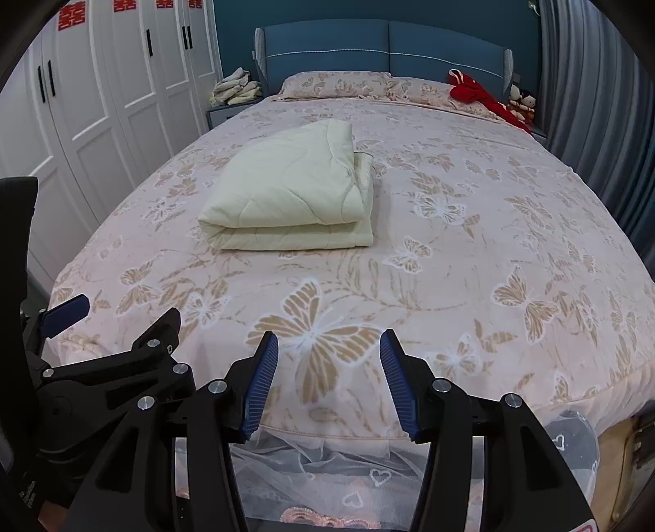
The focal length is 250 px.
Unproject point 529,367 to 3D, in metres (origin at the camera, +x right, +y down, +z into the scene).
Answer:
(0.247, 0.113, 0.225)

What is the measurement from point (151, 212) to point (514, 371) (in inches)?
29.52

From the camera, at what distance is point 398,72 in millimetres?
1300

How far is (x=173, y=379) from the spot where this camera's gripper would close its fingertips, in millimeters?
79

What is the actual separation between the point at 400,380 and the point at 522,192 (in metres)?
0.693

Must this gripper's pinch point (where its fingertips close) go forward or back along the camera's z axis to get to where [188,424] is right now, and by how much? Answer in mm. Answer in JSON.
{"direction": "back", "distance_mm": 71}

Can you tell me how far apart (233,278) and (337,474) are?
0.923 feet

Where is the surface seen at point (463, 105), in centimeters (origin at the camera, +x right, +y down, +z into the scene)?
(80.4, -101.7, 110.6)

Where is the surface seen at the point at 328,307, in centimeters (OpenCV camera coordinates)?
(-0.1, 3.8, 30.4)

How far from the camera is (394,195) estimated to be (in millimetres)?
470

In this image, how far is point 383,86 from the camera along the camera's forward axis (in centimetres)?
116.0

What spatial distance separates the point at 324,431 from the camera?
21.7cm

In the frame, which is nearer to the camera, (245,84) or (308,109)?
(308,109)

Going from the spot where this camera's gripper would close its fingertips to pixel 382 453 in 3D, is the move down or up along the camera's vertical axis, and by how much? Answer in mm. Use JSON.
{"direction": "down", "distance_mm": 136}

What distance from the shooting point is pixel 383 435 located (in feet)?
0.689

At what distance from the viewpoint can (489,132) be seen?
2.932 ft

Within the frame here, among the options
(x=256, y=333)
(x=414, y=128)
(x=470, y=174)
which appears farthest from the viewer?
(x=414, y=128)

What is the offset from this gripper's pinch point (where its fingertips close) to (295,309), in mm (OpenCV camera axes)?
(-41, 4, 176)

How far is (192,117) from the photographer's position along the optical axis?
55.99 inches

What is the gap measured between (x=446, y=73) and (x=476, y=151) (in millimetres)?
1151

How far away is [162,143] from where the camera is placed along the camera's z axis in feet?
3.964

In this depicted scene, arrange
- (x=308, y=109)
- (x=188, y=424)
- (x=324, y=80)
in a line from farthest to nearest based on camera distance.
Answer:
(x=324, y=80)
(x=308, y=109)
(x=188, y=424)

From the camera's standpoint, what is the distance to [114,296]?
317mm

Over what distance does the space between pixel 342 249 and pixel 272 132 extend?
67.8 centimetres

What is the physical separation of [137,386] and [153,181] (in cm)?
78.3

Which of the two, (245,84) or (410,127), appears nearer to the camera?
(410,127)

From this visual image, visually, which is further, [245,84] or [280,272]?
[245,84]
